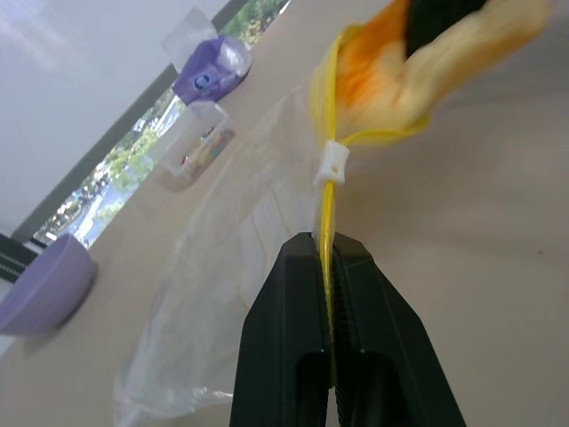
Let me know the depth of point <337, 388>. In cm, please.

6.8 centimetres

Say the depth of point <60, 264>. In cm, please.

35.0 centimetres

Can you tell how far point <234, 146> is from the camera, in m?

0.367 metres

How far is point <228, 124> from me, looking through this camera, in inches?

15.8 inches

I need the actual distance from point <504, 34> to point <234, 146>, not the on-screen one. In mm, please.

280 millimetres

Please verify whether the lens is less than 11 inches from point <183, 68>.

No

